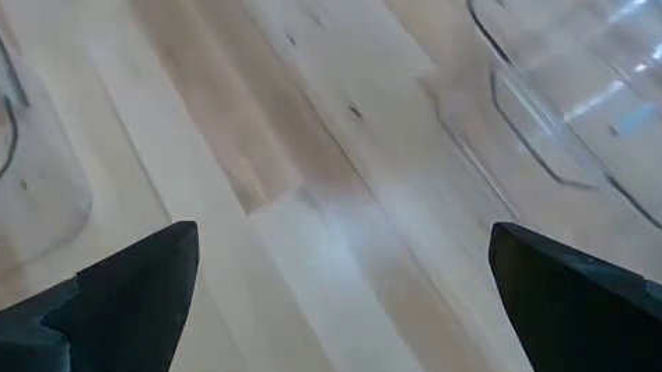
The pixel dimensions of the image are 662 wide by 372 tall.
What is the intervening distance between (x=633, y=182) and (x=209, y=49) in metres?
0.314

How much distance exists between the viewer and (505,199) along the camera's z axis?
310 mm

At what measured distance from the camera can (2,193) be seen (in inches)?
11.30

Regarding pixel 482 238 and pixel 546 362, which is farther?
pixel 482 238

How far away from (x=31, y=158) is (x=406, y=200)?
25.8 cm

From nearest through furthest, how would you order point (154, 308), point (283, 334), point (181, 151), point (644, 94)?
point (154, 308) < point (283, 334) < point (181, 151) < point (644, 94)

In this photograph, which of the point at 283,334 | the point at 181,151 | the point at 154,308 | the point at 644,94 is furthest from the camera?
the point at 644,94

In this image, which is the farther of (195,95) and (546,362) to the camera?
(195,95)

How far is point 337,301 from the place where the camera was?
11.06 inches

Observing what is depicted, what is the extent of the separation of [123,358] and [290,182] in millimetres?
235

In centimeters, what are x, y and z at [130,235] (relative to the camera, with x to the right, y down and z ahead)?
(-12.9, 3.2, 28.5)

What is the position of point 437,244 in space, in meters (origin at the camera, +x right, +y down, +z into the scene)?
(0.067, 0.037, 0.297)

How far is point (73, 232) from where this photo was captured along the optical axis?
283 mm

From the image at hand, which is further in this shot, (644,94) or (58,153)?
(644,94)

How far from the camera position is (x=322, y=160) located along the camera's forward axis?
310mm

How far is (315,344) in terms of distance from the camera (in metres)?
0.272

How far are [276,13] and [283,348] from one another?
0.803ft

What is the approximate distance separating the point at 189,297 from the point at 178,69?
26.7 centimetres

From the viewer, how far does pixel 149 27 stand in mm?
336

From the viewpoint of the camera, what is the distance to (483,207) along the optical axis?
0.307 meters

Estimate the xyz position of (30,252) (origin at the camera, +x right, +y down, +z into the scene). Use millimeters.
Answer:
(-192, 43, 276)

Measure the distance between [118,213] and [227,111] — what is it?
0.101 meters

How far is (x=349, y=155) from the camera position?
31.2 centimetres
